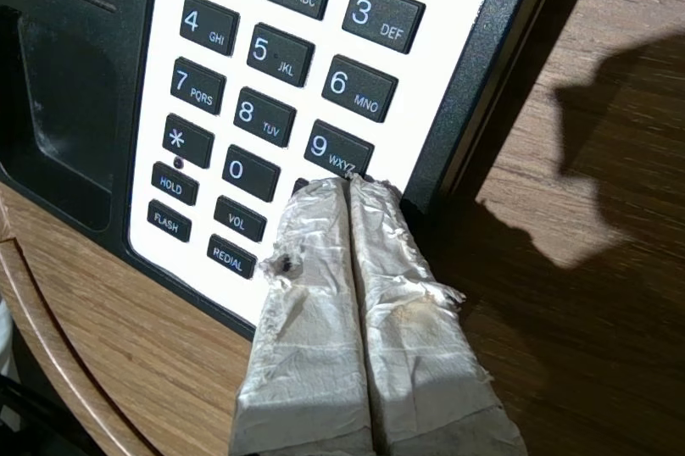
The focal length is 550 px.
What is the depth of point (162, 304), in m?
0.20
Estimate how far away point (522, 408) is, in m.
0.15
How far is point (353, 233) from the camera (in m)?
0.11
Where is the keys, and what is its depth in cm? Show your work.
Position in the image: (261, 104)
Opposite edges: (237, 105), (291, 129)
Span in pixels = sqrt((291 - 237)^2 + (129 - 105)^2) = 59 px
Real span: about 1.5 cm
Depth = focal length * real span / span in pixels = 550 * 1.5 / 59 = 14.0 cm
